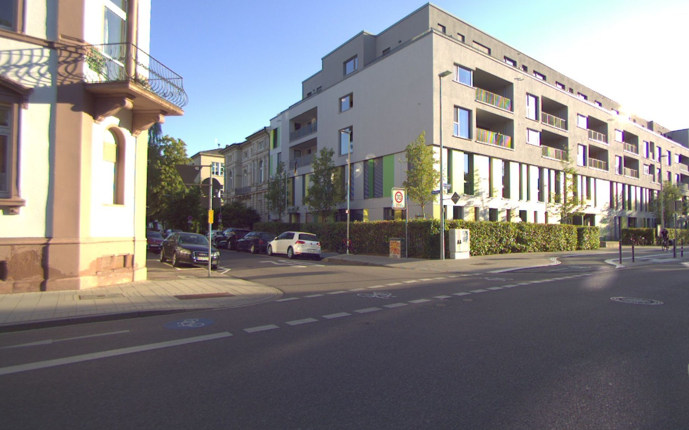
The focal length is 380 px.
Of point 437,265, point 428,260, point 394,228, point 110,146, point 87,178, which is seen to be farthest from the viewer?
point 394,228

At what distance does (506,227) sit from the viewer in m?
22.0

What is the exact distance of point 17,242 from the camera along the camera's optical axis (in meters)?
8.09

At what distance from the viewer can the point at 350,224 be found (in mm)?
22660

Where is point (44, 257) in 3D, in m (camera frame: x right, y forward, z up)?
(-6.67, 8.33, -0.91)

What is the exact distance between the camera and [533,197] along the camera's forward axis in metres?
32.2

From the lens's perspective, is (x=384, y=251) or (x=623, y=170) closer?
(x=384, y=251)

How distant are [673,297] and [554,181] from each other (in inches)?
1210

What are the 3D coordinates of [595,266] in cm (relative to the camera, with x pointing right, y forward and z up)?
(945, 1420, -185)

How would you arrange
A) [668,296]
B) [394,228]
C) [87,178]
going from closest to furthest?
[668,296] → [87,178] → [394,228]

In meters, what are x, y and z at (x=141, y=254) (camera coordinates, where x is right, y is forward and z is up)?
(-5.91, 10.91, -1.12)

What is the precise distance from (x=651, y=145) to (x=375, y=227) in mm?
50839

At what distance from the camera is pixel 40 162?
330 inches

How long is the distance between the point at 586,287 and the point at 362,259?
10.3m

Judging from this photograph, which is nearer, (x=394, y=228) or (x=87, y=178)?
(x=87, y=178)

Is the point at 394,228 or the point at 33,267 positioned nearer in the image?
the point at 33,267

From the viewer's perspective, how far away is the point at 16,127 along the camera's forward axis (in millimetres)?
8114

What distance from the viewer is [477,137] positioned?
2755cm

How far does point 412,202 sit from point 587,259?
1118cm

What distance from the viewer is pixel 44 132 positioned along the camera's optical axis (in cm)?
847

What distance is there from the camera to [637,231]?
41520mm

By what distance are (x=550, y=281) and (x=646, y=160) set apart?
179 feet

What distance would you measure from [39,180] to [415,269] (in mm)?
10754
